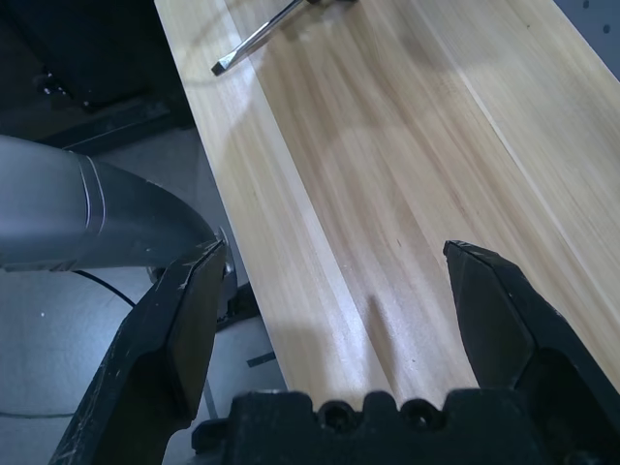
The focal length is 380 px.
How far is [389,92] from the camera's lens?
26.9 centimetres

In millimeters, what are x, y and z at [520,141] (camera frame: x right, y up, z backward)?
(141, 60, -251)

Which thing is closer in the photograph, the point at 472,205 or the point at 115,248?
the point at 472,205

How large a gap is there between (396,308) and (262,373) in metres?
0.59

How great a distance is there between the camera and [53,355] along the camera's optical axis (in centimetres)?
80.2

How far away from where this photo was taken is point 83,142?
864mm

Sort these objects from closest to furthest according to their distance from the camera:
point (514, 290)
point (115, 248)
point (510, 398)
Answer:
point (510, 398) < point (514, 290) < point (115, 248)

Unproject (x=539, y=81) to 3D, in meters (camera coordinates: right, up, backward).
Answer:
(0.163, 0.105, -0.266)

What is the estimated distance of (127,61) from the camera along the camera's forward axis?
86.7cm

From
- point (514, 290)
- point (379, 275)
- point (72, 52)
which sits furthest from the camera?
point (72, 52)

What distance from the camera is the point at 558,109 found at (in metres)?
0.26

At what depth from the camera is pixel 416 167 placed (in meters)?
0.25

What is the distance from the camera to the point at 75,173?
11.64 inches

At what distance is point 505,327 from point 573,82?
10.11 inches

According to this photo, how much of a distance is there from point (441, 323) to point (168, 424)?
0.558 feet

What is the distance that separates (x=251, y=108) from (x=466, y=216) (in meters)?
0.16

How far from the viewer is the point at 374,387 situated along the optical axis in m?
0.21

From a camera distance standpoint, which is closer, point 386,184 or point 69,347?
point 386,184

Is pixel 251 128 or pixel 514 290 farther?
pixel 251 128

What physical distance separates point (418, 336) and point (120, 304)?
78.2 cm

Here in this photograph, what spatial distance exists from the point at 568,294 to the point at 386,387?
0.12 meters

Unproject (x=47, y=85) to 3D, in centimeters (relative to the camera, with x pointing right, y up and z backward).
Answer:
(-61.4, 34.7, -89.5)

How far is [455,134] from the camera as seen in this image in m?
0.26
